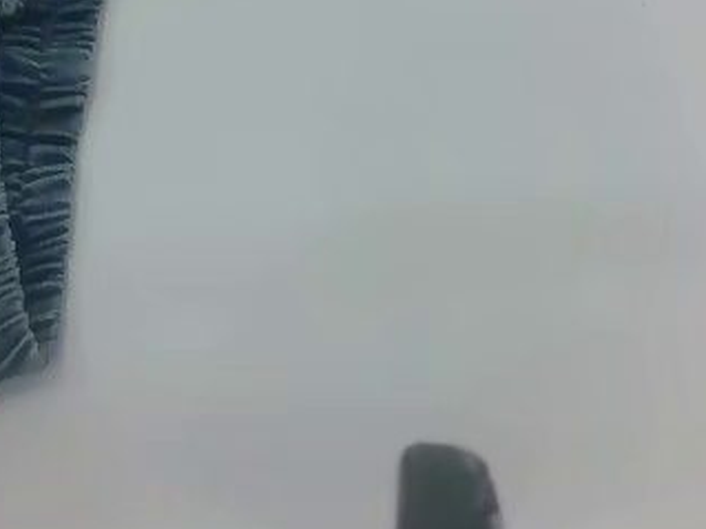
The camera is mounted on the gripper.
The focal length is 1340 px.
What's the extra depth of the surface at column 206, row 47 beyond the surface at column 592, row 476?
around 79 millimeters

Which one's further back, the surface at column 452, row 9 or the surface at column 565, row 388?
the surface at column 452, row 9

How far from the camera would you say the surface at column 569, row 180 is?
around 471 millimeters

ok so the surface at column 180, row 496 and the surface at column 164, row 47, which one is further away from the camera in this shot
the surface at column 164, row 47

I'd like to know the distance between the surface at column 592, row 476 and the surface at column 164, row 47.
around 218 millimeters

